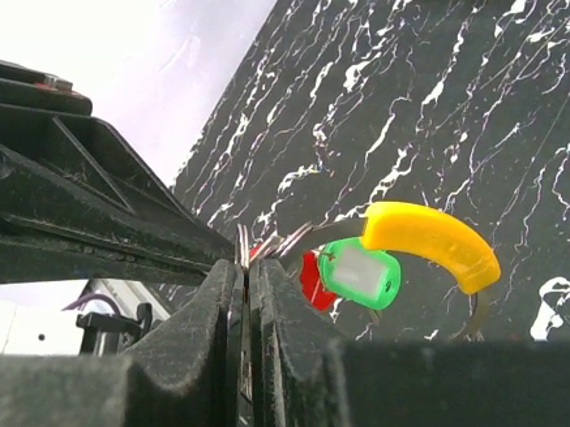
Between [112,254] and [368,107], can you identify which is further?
[368,107]

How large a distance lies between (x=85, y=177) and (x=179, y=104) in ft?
2.218

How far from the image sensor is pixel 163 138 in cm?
81.1

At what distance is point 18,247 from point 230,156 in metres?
0.583

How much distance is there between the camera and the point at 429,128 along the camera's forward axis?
1.639 ft

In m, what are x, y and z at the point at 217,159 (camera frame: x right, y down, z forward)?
(-0.098, -0.078, 0.732)

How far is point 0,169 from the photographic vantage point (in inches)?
5.10

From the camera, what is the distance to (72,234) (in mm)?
142

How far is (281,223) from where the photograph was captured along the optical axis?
58.5 cm

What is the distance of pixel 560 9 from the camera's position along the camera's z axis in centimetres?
45.8

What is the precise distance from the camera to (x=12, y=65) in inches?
6.73

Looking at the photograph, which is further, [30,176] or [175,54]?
[175,54]

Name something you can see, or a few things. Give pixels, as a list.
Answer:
- green-tagged key (358, 276)
- red-tagged key (315, 287)

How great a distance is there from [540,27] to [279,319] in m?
0.474

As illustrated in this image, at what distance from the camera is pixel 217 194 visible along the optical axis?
2.282 ft

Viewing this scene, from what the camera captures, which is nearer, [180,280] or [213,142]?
[180,280]

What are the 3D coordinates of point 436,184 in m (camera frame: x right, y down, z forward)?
(0.136, -0.027, 0.469)

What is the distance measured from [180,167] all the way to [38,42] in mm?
265
